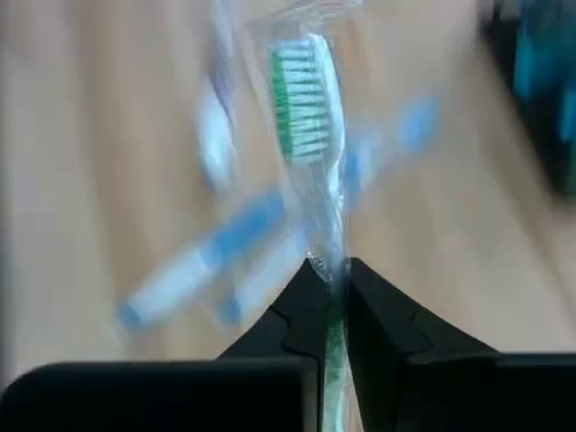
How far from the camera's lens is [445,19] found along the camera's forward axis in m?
0.28

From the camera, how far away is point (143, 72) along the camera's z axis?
0.28 meters

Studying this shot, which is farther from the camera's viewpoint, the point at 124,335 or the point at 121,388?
the point at 124,335

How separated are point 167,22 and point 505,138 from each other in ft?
0.84

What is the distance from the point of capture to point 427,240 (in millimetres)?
230

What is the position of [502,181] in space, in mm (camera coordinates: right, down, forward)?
(134, -21, 237)

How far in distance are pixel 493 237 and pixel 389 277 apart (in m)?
0.07

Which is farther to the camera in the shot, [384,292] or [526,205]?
[526,205]

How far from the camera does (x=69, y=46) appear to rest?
293mm

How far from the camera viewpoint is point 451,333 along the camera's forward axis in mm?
65

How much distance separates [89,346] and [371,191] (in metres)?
0.19

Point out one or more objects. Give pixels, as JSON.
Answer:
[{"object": "green toothbrush", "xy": [307, 102]}]

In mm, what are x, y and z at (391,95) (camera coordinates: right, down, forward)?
(71, -82, 260)

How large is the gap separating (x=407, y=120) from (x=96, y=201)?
209mm

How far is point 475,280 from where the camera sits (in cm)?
22.1

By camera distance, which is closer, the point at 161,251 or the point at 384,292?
the point at 384,292

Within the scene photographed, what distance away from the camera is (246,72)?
0.899ft

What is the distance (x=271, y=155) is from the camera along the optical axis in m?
0.25
